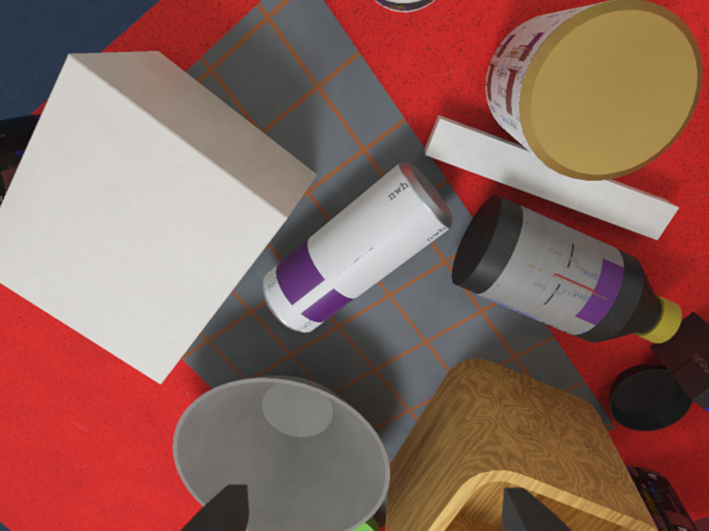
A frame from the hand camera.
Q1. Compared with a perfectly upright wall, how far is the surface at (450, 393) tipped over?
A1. 0°

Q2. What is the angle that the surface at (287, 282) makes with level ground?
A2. 40°

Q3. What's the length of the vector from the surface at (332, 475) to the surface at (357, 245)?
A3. 8.9 inches

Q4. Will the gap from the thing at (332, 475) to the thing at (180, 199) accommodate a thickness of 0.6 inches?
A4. yes

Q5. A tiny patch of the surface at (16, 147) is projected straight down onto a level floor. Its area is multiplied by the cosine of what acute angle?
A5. 90°

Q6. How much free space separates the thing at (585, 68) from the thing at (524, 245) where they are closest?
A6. 1.4 inches

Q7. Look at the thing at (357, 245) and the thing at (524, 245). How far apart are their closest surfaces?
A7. 0.7 inches

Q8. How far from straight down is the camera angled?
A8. 25°

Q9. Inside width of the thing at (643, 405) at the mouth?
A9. 2.3 inches

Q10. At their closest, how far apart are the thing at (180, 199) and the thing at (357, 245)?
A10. 0.5 inches

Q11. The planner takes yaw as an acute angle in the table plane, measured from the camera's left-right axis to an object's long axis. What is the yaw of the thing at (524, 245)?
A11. 23°

